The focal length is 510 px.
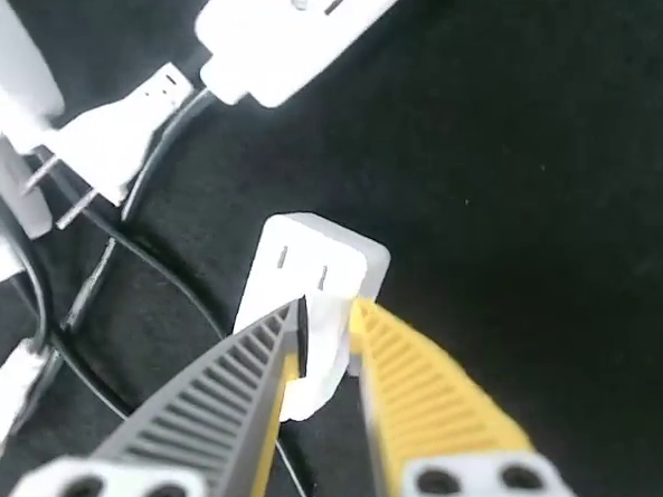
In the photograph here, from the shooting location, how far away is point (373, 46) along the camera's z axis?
0.458 ft

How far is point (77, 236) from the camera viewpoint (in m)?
0.158

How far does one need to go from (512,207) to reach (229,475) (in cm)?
10.3

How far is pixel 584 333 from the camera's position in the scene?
0.479 ft

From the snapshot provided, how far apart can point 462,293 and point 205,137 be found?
8.8 centimetres

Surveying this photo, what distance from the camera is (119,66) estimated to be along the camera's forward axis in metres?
0.148

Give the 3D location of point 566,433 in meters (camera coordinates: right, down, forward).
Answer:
(0.069, 0.054, 0.151)

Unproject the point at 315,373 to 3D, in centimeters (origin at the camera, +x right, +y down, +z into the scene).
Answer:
(-0.4, 3.2, 13.2)

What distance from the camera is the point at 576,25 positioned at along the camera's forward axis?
13.3 centimetres

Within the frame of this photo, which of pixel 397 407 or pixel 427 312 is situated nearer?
pixel 397 407

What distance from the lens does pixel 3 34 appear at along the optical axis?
13.2cm

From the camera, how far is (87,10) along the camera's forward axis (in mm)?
147

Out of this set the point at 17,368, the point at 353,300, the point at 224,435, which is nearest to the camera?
the point at 224,435

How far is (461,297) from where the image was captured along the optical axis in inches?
5.84

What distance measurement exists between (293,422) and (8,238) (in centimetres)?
9.9

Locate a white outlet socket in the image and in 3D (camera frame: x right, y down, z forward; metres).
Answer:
[318, 259], at (-0.004, 0.003, 0.133)

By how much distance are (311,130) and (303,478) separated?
108 mm

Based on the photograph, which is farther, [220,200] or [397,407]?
[220,200]
